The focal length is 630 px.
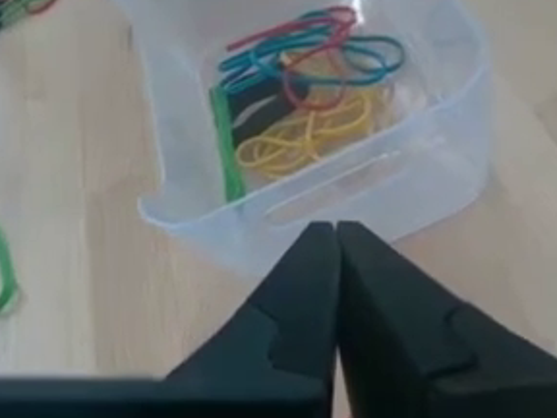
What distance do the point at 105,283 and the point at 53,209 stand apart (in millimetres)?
73

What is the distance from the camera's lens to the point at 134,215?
1.132ft

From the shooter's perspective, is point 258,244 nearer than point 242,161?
Yes

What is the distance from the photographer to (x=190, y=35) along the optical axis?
38.0 centimetres

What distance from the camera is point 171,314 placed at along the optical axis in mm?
303

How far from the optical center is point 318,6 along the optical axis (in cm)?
36.9

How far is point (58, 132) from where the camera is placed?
16.03 inches

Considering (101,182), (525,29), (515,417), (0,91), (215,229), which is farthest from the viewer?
(0,91)

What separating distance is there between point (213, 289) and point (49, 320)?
96 millimetres

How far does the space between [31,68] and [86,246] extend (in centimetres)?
18.5

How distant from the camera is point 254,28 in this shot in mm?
382

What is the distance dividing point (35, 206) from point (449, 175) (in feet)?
0.828

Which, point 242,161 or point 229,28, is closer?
point 242,161

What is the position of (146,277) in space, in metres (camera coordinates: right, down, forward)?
(-0.067, 0.034, 0.320)

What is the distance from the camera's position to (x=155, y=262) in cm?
32.3

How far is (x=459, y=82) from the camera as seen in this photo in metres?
0.302

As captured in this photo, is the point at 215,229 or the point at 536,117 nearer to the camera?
the point at 215,229

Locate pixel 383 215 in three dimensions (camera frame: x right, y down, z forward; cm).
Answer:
(4.3, 0.2, 25.8)

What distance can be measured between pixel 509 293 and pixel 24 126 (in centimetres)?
33.1

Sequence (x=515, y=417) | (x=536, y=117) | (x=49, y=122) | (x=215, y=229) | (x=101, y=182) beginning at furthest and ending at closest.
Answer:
(x=49, y=122), (x=101, y=182), (x=536, y=117), (x=215, y=229), (x=515, y=417)

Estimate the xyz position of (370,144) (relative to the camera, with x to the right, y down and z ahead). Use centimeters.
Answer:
(3.1, -2.2, 21.4)

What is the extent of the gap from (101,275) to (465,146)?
19.8 cm

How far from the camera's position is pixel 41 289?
344 millimetres
